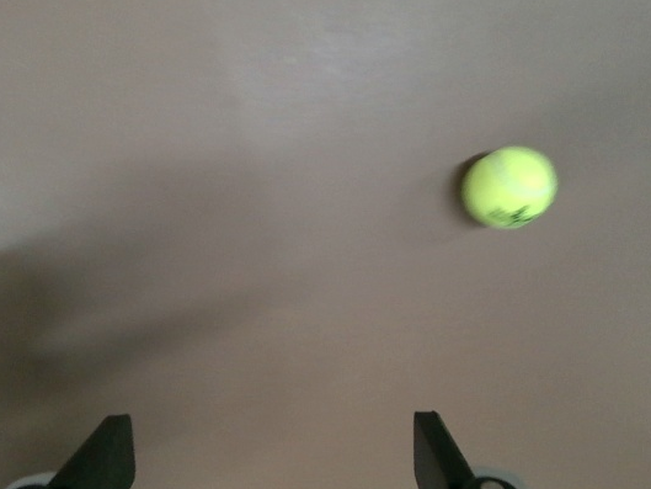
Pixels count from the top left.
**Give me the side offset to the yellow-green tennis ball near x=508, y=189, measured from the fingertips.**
17.6 cm right

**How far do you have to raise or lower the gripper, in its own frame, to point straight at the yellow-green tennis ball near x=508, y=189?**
8.0 cm up

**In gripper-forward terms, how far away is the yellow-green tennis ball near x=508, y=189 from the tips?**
about 22.6 cm

